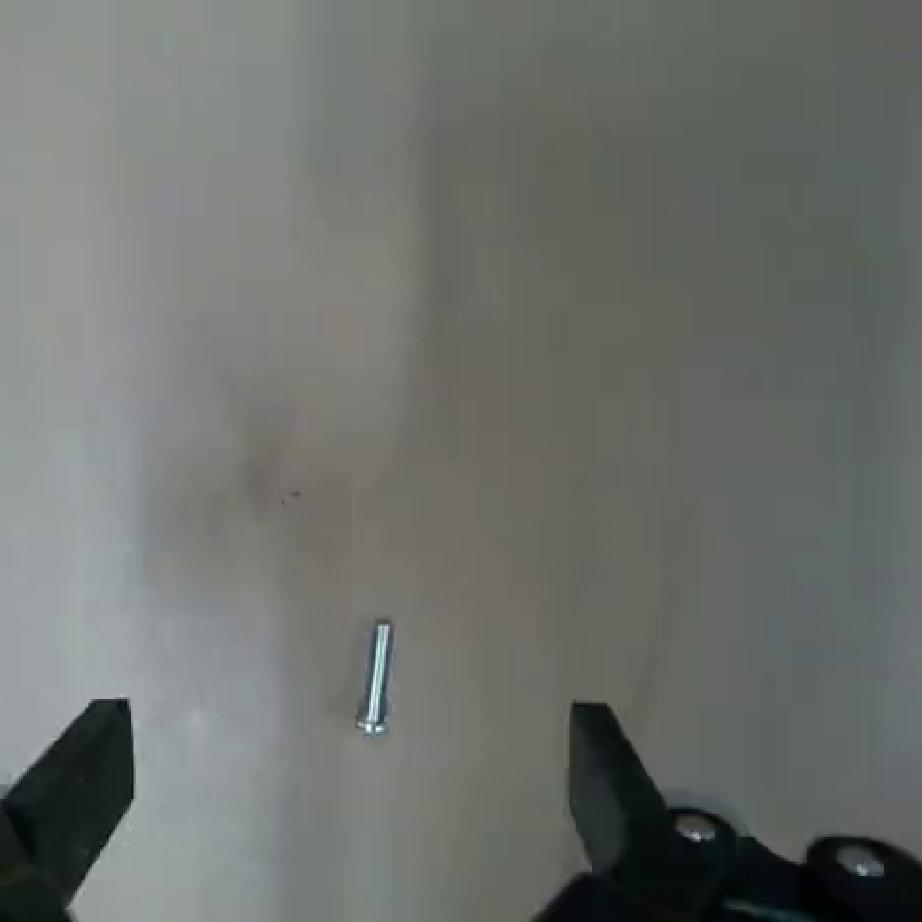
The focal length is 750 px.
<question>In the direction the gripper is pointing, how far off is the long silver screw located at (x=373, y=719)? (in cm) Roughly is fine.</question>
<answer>7 cm</answer>
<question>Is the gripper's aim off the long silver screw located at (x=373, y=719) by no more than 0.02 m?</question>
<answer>No</answer>
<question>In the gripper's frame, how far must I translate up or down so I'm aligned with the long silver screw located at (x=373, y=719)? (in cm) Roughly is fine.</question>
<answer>Down by 3 cm</answer>
